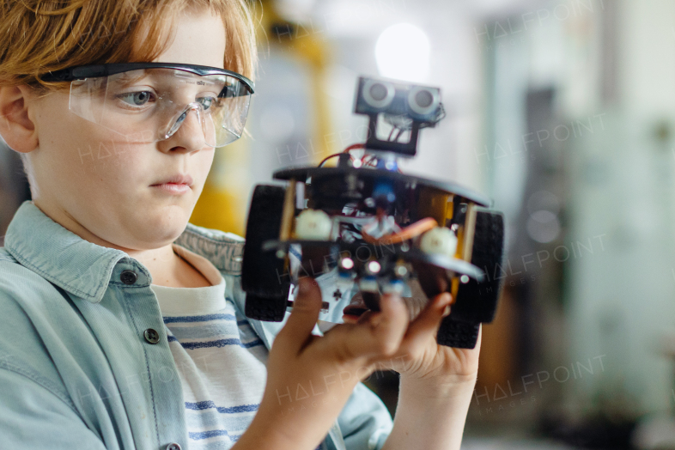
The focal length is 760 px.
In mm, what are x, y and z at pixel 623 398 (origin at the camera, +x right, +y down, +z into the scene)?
(1434, 878, 3975)

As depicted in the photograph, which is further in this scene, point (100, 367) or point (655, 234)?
point (655, 234)

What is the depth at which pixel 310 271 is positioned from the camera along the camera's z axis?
0.60 m

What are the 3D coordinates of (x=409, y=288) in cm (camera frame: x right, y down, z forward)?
(5, 5, 57)

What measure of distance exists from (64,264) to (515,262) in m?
3.92

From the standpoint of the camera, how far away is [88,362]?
0.62m

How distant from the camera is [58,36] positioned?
630 millimetres

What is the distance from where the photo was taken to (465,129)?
513cm

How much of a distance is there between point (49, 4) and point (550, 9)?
447 cm

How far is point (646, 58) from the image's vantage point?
4.21m

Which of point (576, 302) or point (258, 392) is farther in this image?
point (576, 302)

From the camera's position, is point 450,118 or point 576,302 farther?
point 450,118

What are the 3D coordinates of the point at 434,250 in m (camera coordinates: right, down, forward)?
(0.07, 0.02, 0.54)

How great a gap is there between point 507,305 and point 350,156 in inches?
149

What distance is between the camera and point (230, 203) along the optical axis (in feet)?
10.2

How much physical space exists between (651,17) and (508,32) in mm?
952

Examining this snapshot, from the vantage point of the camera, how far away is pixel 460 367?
70cm

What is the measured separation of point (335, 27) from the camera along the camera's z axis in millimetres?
4898

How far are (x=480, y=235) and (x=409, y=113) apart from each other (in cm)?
11

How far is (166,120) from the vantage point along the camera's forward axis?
25.2 inches

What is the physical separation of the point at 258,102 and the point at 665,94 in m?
2.20

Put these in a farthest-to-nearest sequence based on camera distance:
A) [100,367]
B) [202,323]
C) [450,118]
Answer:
[450,118] → [202,323] → [100,367]

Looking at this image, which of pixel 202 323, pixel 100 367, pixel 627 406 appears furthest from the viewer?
pixel 627 406
